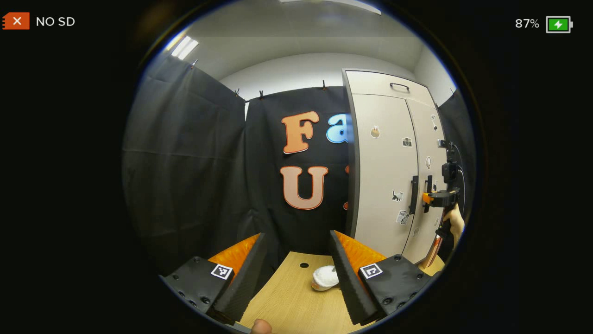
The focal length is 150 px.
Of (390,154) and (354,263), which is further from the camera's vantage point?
(390,154)

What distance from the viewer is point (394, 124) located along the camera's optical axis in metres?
0.420

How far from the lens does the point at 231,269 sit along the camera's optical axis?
0.069 meters

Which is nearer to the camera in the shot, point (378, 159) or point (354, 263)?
point (354, 263)

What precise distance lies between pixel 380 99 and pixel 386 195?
39.9cm

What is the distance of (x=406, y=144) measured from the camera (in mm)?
411

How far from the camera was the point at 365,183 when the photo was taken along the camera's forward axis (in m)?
0.443

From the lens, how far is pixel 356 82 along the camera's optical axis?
45.7 centimetres

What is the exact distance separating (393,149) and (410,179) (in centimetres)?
13.7

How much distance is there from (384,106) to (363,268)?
56.9cm

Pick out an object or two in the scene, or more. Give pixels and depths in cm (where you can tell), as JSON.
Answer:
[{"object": "shoe cabinet", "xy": [393, 167], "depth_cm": 42.2}, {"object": "wooden table", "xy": [287, 301]}]

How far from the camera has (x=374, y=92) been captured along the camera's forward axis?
438 millimetres

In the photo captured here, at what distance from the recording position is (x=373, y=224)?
430 mm

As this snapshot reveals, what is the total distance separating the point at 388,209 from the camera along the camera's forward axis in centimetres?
42.1

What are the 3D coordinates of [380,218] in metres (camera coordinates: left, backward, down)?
(-0.291, -0.426, 0.193)

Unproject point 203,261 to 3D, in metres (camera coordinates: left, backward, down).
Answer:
(0.067, -0.070, 0.075)

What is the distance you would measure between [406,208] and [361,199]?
0.196 m
